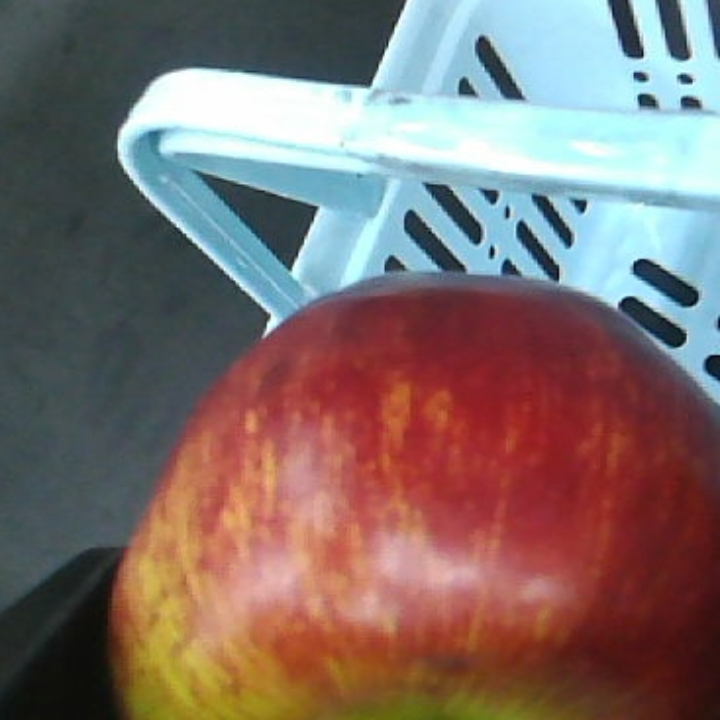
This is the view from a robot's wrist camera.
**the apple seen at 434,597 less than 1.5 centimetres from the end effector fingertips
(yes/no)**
no

